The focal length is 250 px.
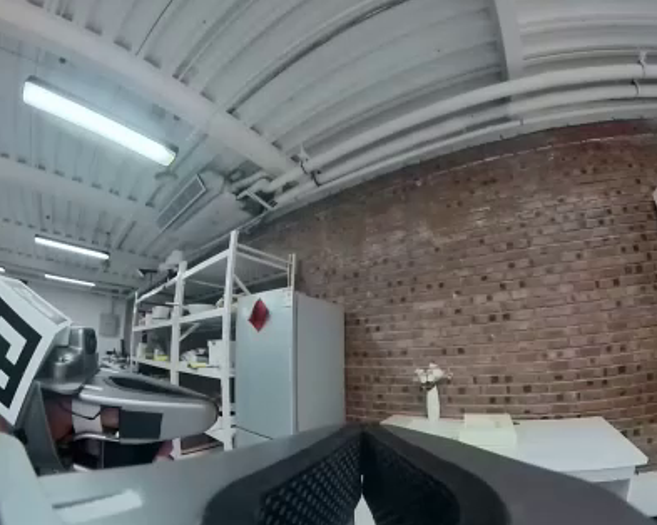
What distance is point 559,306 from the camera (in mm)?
990

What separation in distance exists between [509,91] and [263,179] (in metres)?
1.893

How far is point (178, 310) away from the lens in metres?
2.165

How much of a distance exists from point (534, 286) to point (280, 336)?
1.429 meters

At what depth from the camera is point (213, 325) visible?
85.82 inches

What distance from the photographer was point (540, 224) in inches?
45.80

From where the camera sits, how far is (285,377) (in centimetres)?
122.6

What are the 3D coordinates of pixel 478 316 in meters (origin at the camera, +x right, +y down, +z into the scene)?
(0.850, 0.289, 1.244)

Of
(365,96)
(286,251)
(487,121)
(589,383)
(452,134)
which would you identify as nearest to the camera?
(589,383)

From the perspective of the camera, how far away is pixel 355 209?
2034 mm

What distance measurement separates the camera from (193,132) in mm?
1990

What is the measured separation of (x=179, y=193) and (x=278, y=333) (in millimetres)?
1972

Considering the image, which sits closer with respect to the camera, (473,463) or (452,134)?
(473,463)

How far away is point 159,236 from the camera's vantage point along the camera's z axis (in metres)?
3.208

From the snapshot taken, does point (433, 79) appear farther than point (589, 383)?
Yes

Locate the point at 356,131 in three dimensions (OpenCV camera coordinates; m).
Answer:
(0.205, -1.064, 1.969)

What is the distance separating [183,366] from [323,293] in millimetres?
1321

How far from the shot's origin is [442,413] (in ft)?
3.910

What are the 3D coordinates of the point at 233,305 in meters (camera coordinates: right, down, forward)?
(-0.640, 0.270, 1.644)

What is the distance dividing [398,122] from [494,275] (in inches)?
43.13

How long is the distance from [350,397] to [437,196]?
152.5 cm

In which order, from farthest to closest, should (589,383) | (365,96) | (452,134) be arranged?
(365,96), (452,134), (589,383)

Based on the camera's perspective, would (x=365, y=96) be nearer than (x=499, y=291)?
No
